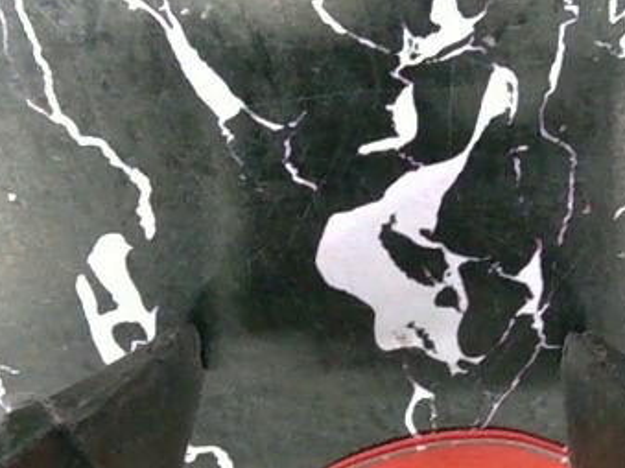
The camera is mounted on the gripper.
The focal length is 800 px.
How much farther from the camera is point (238, 435) than point (572, 292)?
23 mm
depth from camera for point (165, 411)
131 mm
How far is point (166, 242) from me, looking through this camera?
147 mm
depth from camera for point (89, 338)
158 mm
how far away is point (301, 454) from the camera in this shot
164 mm
Please estimate how far point (572, 292) lies from point (524, 380).
21 mm
